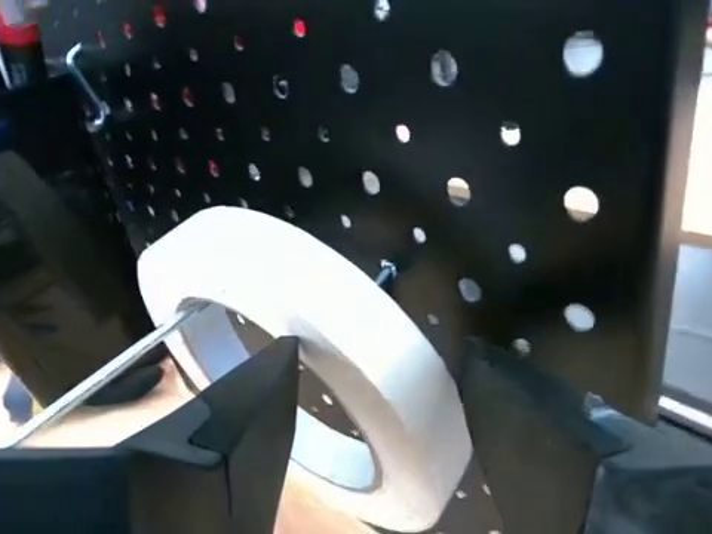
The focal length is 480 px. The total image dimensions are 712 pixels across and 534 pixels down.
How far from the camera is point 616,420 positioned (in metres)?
0.068

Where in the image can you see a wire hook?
(125,359)

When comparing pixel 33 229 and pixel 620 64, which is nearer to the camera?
pixel 620 64

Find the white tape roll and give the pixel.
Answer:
[304, 334]

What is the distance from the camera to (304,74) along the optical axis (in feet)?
0.395

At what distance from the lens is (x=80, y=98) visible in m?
0.199

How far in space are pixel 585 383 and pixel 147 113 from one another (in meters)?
0.173

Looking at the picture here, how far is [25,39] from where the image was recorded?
168 millimetres

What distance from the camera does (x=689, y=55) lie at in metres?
0.074

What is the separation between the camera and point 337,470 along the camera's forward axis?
152 mm

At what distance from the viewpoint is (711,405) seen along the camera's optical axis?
1.283 m

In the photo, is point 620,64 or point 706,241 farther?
point 706,241

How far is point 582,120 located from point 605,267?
0.095 ft

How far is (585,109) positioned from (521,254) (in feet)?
0.108

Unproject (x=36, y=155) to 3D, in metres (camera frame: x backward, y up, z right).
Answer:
(-0.190, 0.046, -0.132)

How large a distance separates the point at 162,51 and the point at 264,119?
1.97 inches

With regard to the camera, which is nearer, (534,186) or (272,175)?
(534,186)

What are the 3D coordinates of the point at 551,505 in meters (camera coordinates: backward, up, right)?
(-0.070, -0.034, 0.028)

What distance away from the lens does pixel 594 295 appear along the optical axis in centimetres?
9.8
